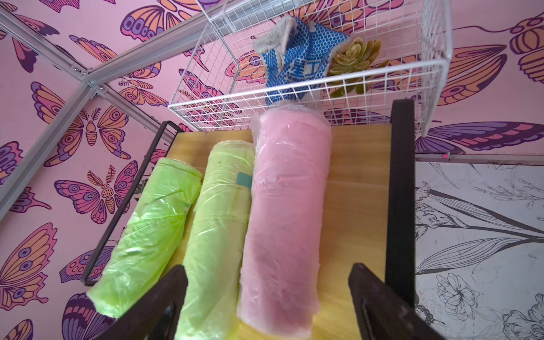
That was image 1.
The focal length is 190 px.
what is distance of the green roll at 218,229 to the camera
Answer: 130mm.
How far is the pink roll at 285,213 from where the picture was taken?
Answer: 118mm.
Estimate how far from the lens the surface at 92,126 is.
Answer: 585mm.
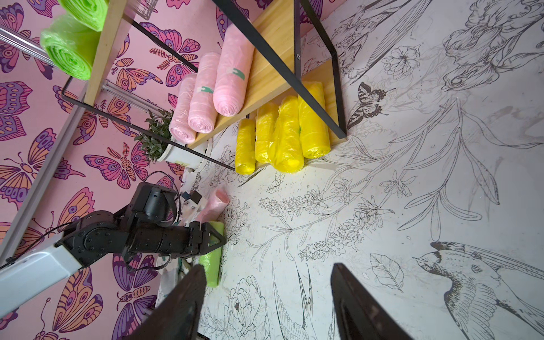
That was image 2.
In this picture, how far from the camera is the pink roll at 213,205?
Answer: 521mm.
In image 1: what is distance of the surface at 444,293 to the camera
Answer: 340mm.
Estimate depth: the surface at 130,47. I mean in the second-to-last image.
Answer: 432mm.
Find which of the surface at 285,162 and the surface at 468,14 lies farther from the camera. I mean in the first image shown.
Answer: The surface at 468,14.
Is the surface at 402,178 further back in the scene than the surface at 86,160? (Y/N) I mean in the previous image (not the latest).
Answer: N.
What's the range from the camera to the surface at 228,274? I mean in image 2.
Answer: 458mm.
